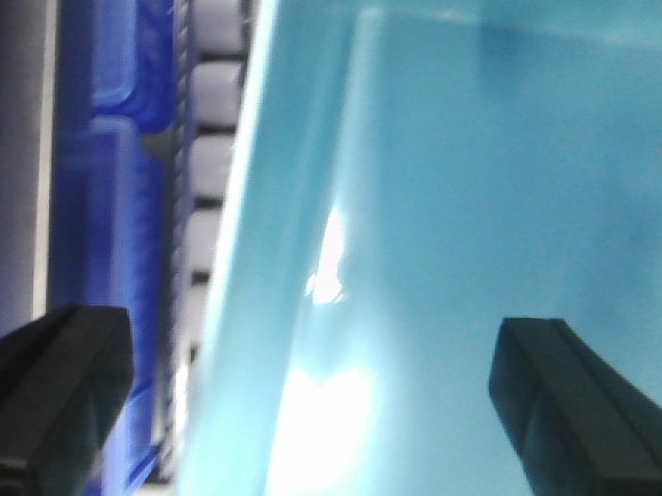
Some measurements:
- The spot at [467, 137] or the spot at [85, 438]: which one is nearer the camera?
- the spot at [85, 438]
- Please determine how far apart the spot at [377, 175] and the spot at [342, 474] are. (Unit: mm)
- 125 mm
- What is the true 3D distance from the spot at [598, 346] to the spot at [240, 142]? (Unit: mm)
- 162 mm
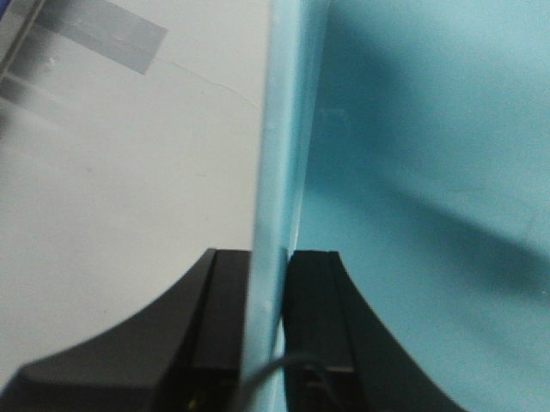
- The spot at [173, 306] or the spot at [286, 106]: which one is nearer the camera?
- the spot at [173, 306]
- Please determine how far apart the spot at [173, 306] and the spot at [494, 333] are. (Unit: mm)
- 150 mm
- What is the true 3D distance from the spot at [367, 196] to the spot at [286, 106]? (Unit: mm)
- 68 mm
